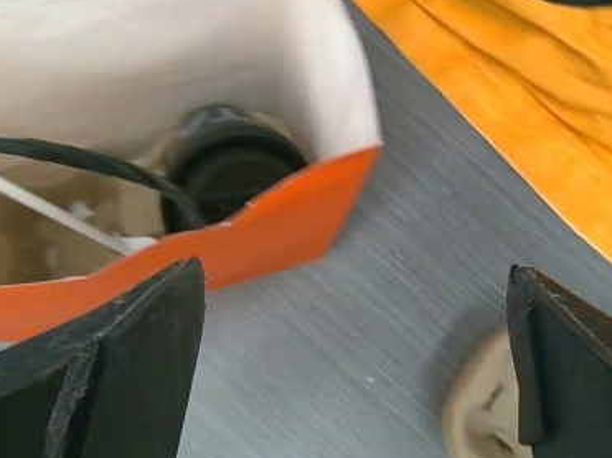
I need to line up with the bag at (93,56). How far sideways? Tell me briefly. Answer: 130 mm to the left, approximately.
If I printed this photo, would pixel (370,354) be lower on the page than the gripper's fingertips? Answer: Yes.
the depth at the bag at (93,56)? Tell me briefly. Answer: 311 mm from the camera.
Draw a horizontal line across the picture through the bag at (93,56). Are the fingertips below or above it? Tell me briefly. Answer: The fingertips appear below the bag at (93,56) in the picture.
